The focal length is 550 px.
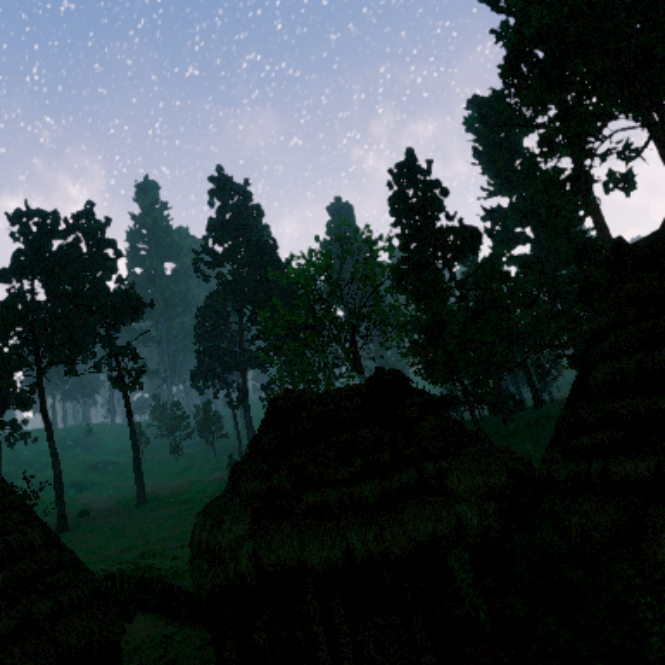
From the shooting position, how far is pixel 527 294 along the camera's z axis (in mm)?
58920

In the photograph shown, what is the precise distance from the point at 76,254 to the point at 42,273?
5.22m

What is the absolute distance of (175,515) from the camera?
4998 cm

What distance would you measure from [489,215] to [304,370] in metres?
31.3

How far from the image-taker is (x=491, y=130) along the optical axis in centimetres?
6624

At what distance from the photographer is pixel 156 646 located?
1773 cm

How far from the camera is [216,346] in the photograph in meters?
77.9

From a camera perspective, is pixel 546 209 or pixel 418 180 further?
pixel 418 180

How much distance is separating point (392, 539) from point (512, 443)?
114 ft

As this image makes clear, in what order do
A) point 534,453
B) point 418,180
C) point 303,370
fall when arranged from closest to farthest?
point 534,453 < point 418,180 < point 303,370

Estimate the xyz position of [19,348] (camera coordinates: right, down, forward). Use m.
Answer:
(-35.52, 1.77, 59.38)

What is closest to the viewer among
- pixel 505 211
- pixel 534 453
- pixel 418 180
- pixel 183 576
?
pixel 183 576

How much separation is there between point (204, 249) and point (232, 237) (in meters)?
4.85

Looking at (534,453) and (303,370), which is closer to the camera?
(534,453)

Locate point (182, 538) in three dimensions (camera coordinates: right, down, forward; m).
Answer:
(-10.60, 14.23, 38.71)

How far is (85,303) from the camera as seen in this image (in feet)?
201

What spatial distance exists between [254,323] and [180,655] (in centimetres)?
5645

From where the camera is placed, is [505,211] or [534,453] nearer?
[534,453]

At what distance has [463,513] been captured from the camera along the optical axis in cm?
1019

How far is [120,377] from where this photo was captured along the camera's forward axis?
62.9 m

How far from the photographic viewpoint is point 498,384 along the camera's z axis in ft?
154

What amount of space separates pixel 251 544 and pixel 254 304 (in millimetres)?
62220

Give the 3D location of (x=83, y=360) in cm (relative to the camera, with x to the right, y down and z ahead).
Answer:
(-2913, 320, 6207)
